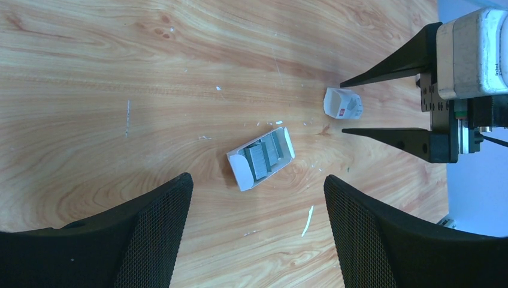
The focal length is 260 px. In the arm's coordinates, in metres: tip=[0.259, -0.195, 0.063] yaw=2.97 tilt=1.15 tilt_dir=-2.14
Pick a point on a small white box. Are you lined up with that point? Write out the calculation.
Small white box: at (342, 107)
Spot straight below the gripper: (207, 177)
Error right in the image: about 0.152 m
Error up in the image: about 0.080 m
Image right, in the arm's axes = (cos(yaw), sin(yaw)) = (cos(2.97), sin(2.97)) = (-0.985, 0.171)
Image up, in the arm's axes = (-sin(yaw), cos(yaw)) = (-0.171, -0.985)
Move = error right * image right + error up * image up = 0.152 * (-0.985, 0.171) + 0.080 * (-0.171, -0.985) = (-0.163, -0.053) m
Goal = tip + move = (0.259, -0.195) + (-0.163, -0.053) = (0.096, -0.248) m
Distance to move = sqrt((-0.163)^2 + (-0.053)^2) = 0.171 m
Lined up (within 0.02 m)? 0.171 >= 0.02, so no
